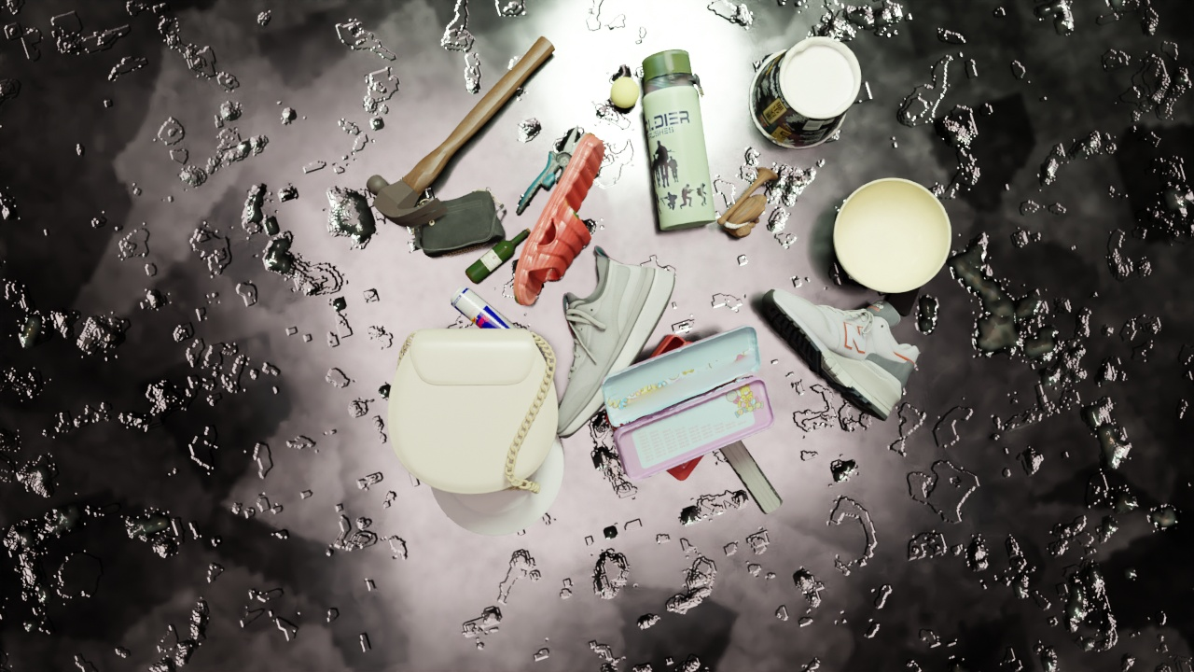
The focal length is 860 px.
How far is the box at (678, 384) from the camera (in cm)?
114.6
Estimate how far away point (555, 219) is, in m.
1.097
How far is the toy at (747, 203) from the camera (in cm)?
116.1
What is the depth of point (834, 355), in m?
1.109
